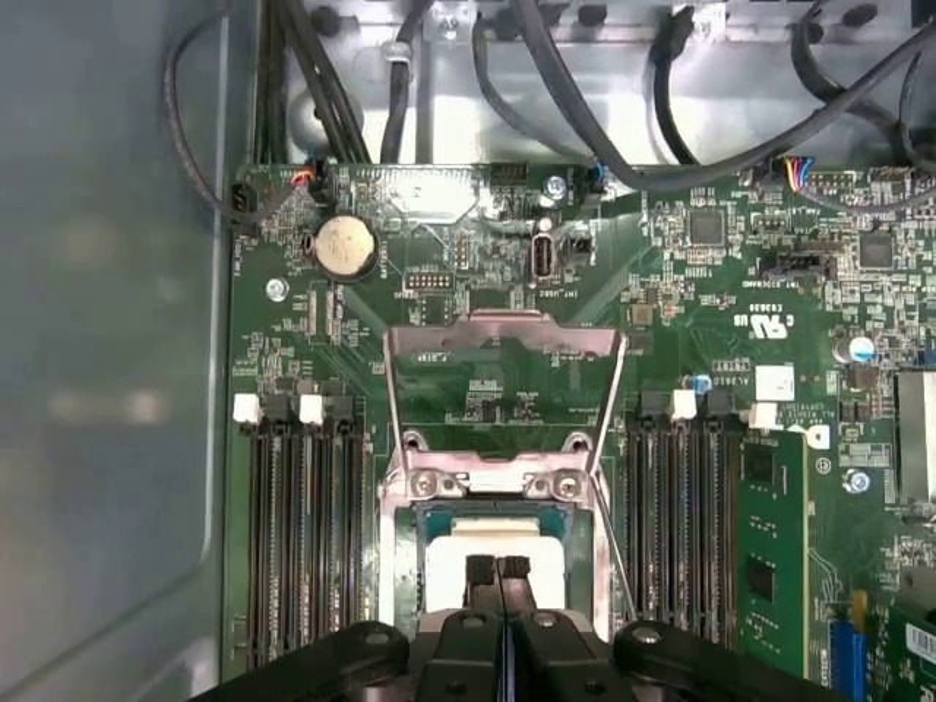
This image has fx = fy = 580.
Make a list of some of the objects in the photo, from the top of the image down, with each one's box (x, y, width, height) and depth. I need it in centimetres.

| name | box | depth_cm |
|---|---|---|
| black cable | [510, 0, 426, 192] | 14.6 |
| black cable | [380, 0, 53, 164] | 21.6 |
| black cable | [791, 0, 117, 165] | 18.7 |
| black cable | [278, 0, 92, 162] | 20.7 |
| black cable | [649, 6, 50, 159] | 20.8 |
| black cable | [162, 10, 132, 214] | 15.8 |
| black cable | [471, 16, 120, 146] | 21.4 |
| black cable | [898, 54, 38, 119] | 18.8 |
| green motherboard | [224, 164, 712, 538] | 19.5 |
| black cable | [796, 186, 140, 30] | 19.6 |
| metal CPU socket bracket | [380, 310, 256, 326] | 18.6 |
| black RAM slot | [668, 423, 31, 206] | 18.9 |
| black RAM slot | [641, 426, 23, 193] | 19.0 |
| black RAM slot | [278, 427, 25, 225] | 19.1 |
| black RAM slot | [247, 430, 24, 240] | 19.0 |
| black RAM slot | [309, 430, 23, 211] | 19.2 |
| black RAM slot | [624, 431, 21, 185] | 19.1 |
| black RAM slot | [342, 434, 21, 192] | 19.2 |
| blue connector | [829, 622, 37, 80] | 18.3 |

